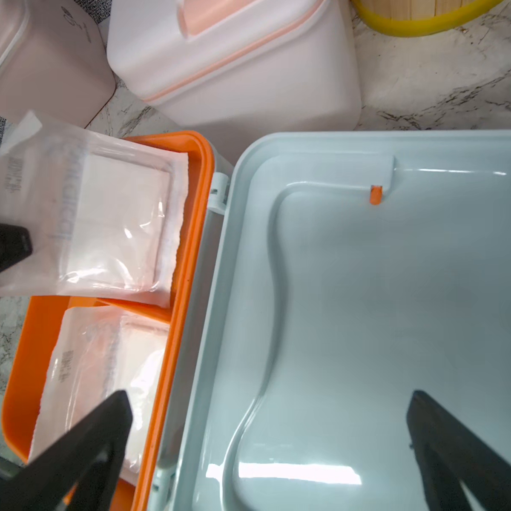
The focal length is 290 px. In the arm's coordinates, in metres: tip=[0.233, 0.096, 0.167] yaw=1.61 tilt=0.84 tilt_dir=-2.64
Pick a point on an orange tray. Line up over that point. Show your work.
Orange tray: pixel (46, 307)
Going straight down, the gripper lands at: (326, 382)
Error right in the picture ~ -0.228 m
Error up in the picture ~ 0.041 m
Picture right, in the arm's axes = (cos(yaw), sin(yaw)) = (cos(1.61), sin(1.61)) = (-0.039, 0.999)
Picture up, in the arm's axes = (-sin(yaw), cos(yaw)) = (-0.999, -0.039)
Move = error right * picture right + error up * picture up = -0.228 * (-0.039, 0.999) + 0.041 * (-0.999, -0.039) = (-0.032, -0.229) m
New position = tip + move = (0.233, 0.096) + (-0.032, -0.229) = (0.201, -0.133) m
Length of the move = sqrt((-0.032)**2 + (-0.229)**2) = 0.231 m
Lined up before the move (within 0.02 m)? 0.231 >= 0.02, so no
